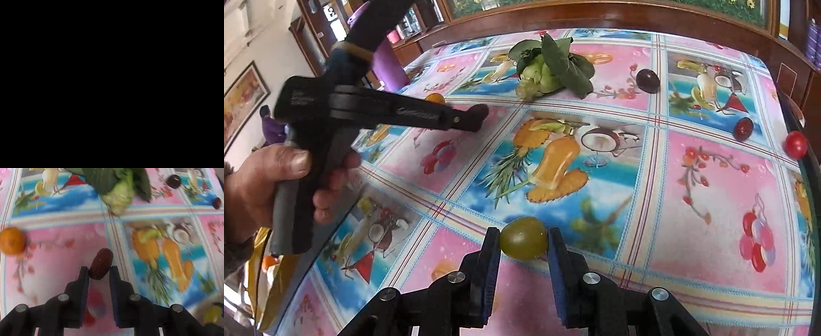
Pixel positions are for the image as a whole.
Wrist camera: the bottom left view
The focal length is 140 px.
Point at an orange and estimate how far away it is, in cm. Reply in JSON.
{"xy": [11, 240], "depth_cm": 12.4}
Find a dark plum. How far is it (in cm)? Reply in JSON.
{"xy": [173, 181], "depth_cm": 20.5}
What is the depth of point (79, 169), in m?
0.189
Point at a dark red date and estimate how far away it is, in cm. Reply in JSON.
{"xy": [101, 263], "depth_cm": 11.6}
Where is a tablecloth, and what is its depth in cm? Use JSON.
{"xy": [59, 255], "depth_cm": 14.6}
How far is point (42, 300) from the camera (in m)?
0.121
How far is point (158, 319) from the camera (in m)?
0.063
